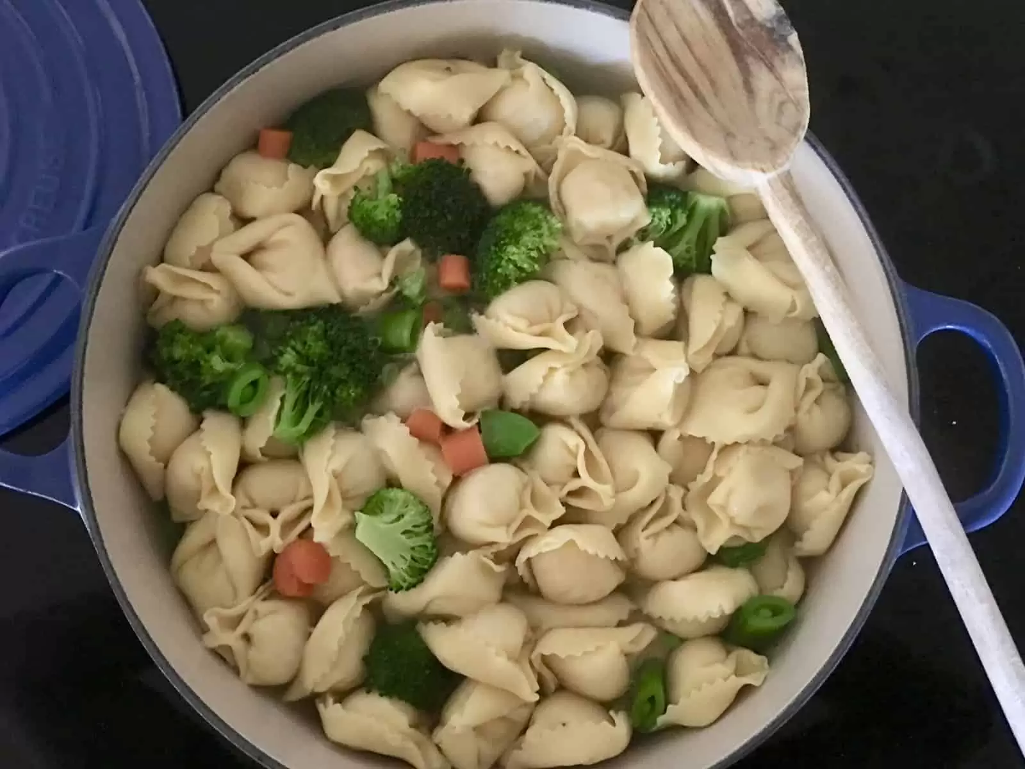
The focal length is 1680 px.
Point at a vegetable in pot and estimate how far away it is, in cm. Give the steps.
Pixel: (318, 366)
Opposite edges: (300, 310), (334, 418)
Size in the image = √((334 − 300)² + (418 − 310)²) = 113 px
True size ≈ 3.6 cm
Distance from the camera = focal length × true size ÷ size in the image = 1680 × 3.6 ÷ 113 = 53.5 cm
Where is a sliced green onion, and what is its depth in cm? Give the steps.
Pixel: (648, 695)
Opposite edges: (643, 731), (653, 659)
Size in the image = √((653 − 643)² + (731 − 659)²) = 73 px
True size ≈ 2.3 cm
Distance from the camera = focal length × true size ÷ size in the image = 1680 × 2.3 ÷ 73 = 52.9 cm
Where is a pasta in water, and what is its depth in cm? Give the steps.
Pixel: (443, 90)
Opposite edges: (378, 90), (510, 81)
Size in the image = √((510 − 378)² + (90 − 81)²) = 132 px
True size ≈ 4.3 cm
Distance from the camera = focal length × true size ÷ size in the image = 1680 × 4.3 ÷ 132 = 54.7 cm
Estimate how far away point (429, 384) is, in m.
0.528
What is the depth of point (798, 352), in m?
0.558
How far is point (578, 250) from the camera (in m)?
0.556
